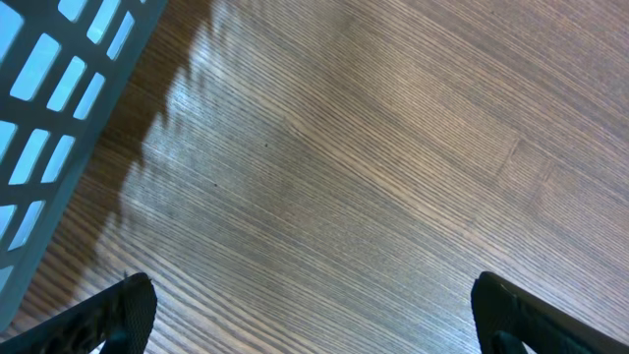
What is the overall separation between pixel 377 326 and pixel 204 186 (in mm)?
162

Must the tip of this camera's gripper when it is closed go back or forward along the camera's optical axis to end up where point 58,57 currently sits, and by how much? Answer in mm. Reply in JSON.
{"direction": "forward", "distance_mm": 36}

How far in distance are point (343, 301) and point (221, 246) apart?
0.096 m

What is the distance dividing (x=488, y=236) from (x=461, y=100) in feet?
0.357

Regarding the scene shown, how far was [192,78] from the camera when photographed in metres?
0.226

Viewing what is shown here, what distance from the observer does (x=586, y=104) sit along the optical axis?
265 mm

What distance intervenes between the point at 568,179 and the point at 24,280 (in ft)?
1.310

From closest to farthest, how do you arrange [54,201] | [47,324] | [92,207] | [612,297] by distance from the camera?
[47,324], [54,201], [92,207], [612,297]

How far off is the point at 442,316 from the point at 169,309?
19.9 cm

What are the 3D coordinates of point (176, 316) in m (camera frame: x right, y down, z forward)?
(-0.095, 0.095, 0.218)

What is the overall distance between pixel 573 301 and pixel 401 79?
0.226 m

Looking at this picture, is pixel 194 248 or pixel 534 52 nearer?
pixel 194 248

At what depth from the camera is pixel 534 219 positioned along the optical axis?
25.4 centimetres

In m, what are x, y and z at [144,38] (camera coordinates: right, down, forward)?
(-0.110, -0.090, 0.205)

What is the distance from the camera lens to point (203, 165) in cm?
22.4

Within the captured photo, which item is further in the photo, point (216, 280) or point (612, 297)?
point (612, 297)

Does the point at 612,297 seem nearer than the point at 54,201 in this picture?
No

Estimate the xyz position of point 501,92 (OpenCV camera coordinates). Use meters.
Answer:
(0.151, -0.069, 0.256)

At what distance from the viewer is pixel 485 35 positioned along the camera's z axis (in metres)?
0.256

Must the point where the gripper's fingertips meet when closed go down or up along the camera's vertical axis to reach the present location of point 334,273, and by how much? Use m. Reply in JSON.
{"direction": "down", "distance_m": 0.036}

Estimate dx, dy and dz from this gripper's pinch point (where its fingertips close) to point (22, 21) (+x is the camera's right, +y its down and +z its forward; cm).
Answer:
(-9.8, -8.7, 1.2)

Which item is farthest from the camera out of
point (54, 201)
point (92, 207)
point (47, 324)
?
point (92, 207)

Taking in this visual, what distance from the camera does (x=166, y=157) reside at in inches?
8.72

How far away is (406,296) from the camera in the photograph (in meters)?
0.238

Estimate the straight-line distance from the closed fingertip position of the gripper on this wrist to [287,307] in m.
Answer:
0.145

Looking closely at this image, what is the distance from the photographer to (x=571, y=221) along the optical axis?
0.258m

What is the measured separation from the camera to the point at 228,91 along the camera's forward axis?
0.751 ft
